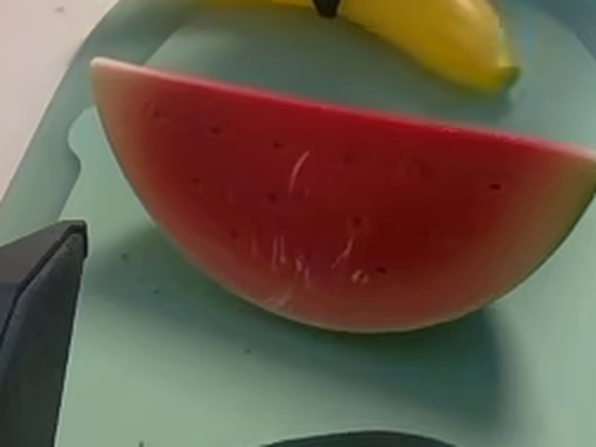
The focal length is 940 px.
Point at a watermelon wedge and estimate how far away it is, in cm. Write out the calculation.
Pixel: (348, 218)
Opposite edges: (127, 177), (548, 255)
Apparent size = √((548 - 127)² + (255 - 177)²) = 428 px
Physical size ≈ 11.1 cm
Distance = focal length × physical size / apparent size = 940 × 11.1 / 428 = 24.4 cm
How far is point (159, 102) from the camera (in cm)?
23.7
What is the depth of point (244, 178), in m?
0.234
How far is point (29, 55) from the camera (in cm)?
37.2
